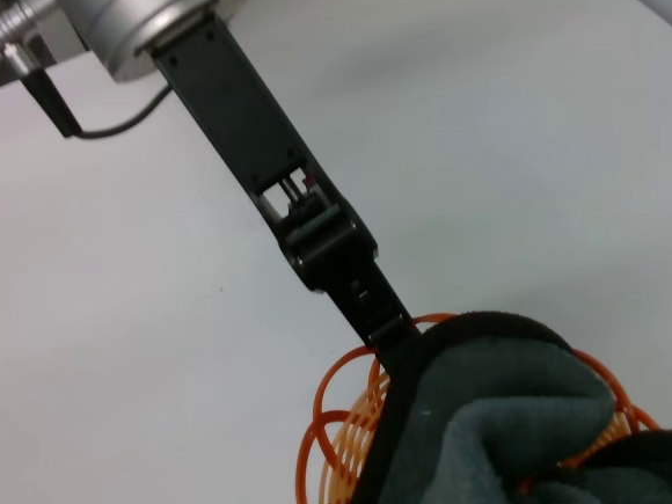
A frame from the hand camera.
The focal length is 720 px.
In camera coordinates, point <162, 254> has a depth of 49.4 centimetres.
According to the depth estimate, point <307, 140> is 53.0 centimetres from the camera.
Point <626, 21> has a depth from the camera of 53.8 centimetres.
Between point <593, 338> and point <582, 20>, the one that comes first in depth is point <593, 338>.
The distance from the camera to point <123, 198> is 52.5 centimetres.
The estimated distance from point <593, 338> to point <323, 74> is 28.0 centimetres.
